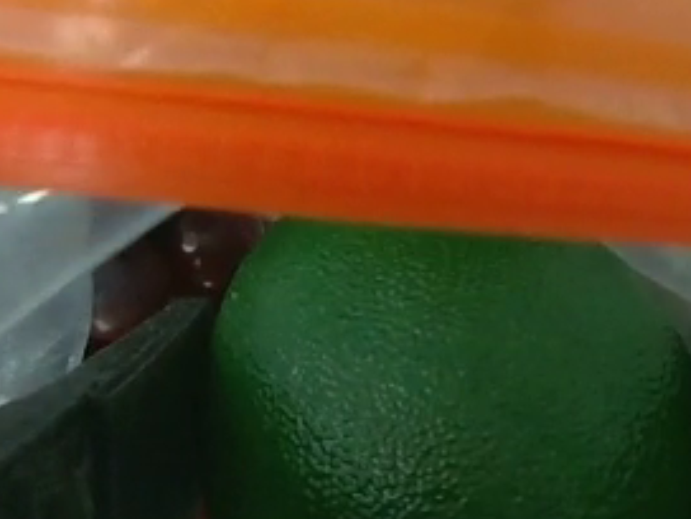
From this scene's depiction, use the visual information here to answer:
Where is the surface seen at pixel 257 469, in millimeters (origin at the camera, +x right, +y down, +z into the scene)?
(-9, 24, 118)

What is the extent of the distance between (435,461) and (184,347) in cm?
4.1

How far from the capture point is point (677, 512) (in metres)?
0.110

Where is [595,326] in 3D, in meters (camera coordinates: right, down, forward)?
(0.030, 0.008, 0.117)

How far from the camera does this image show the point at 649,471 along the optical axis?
110 mm

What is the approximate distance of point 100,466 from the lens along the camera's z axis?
4.26 inches

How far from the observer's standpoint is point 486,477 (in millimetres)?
108

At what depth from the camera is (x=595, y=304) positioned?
0.119 meters

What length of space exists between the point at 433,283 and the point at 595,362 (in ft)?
0.069

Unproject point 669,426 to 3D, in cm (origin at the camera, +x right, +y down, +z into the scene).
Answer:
(3.8, 2.0, 11.4)

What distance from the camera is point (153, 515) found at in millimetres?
124

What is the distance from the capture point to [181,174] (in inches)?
3.01

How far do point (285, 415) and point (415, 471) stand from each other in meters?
0.017

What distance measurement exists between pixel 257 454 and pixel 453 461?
0.024 m

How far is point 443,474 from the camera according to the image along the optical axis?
0.108m

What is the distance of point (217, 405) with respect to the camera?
0.418ft
